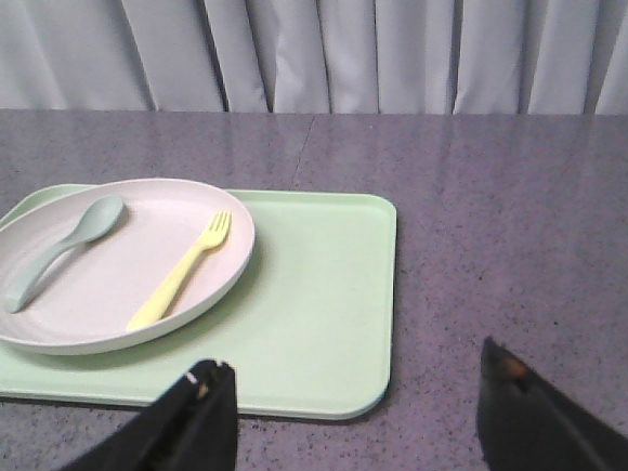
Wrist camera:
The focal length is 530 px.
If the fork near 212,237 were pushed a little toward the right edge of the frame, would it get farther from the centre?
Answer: no
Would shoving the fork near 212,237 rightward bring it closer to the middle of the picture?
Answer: yes
